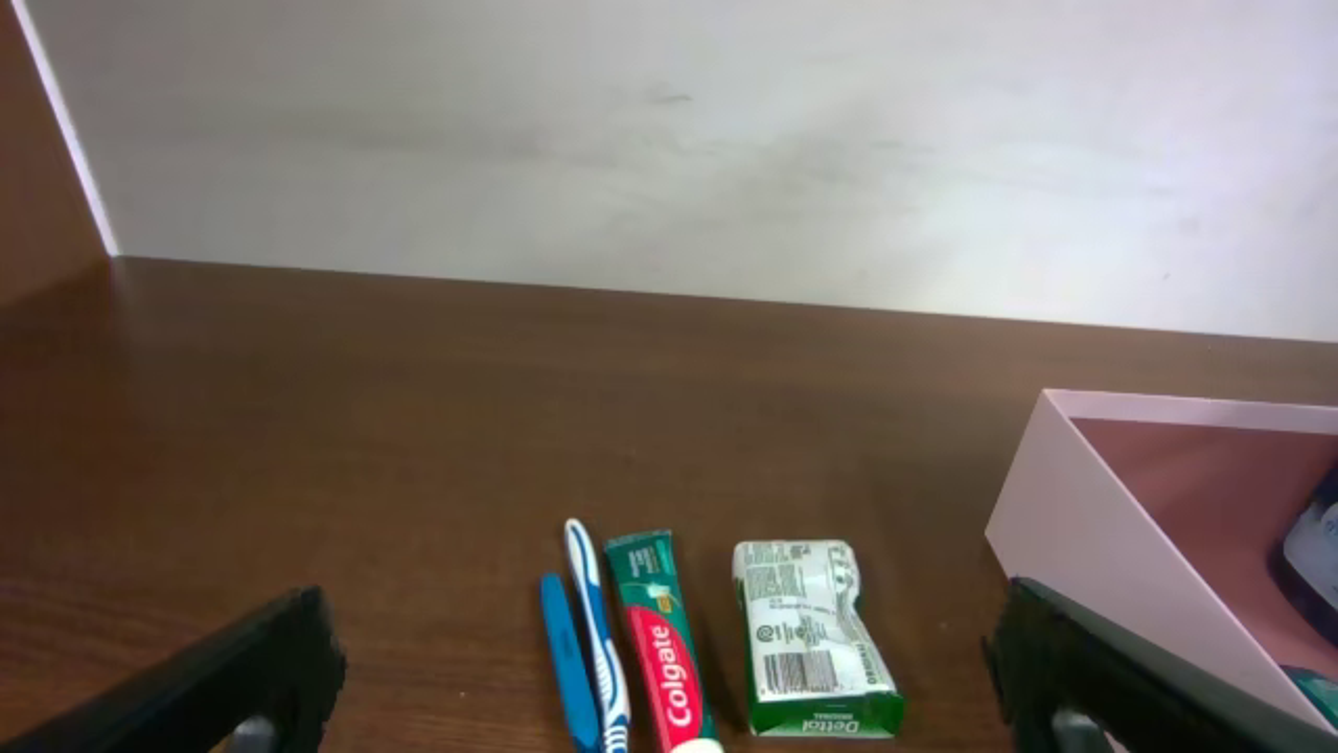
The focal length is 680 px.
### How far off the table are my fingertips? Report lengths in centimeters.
The tips are 17.2cm up.

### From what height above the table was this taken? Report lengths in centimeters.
The camera is at 24.8cm.

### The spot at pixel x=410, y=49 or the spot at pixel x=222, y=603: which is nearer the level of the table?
The spot at pixel x=222, y=603 is lower.

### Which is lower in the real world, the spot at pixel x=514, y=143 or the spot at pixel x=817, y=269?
It's the spot at pixel x=817, y=269.

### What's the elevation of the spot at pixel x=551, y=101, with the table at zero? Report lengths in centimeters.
It's 16.3cm up.

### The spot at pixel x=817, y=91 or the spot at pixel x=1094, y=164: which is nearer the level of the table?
The spot at pixel x=1094, y=164 is lower.

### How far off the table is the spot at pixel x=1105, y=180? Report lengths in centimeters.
It's 13.0cm up.

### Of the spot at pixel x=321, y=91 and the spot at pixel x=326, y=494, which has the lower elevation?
It's the spot at pixel x=326, y=494.

